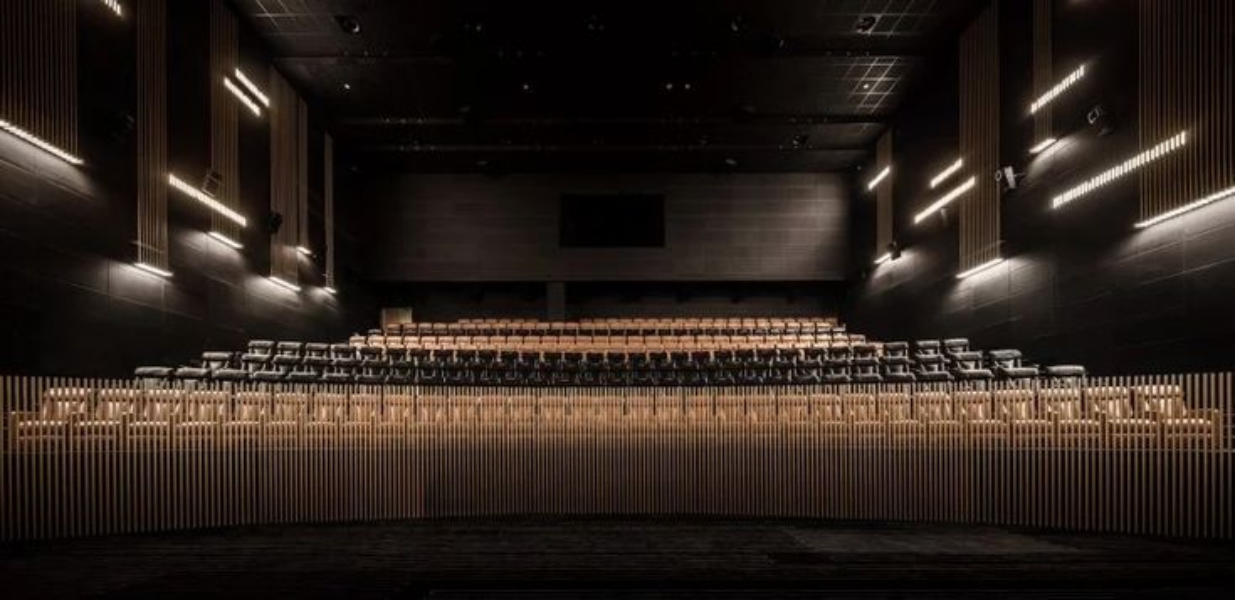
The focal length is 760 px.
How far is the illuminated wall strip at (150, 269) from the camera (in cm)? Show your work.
Edges: (133, 264), (172, 276)
Real span ≈ 41.3 cm
Apparent span = √((172 − 133)² + (276 − 264)²) = 41 px
Distance from the camera = focal length × real span ÷ apparent span = 760 × 41.3 ÷ 41 = 765.6 cm
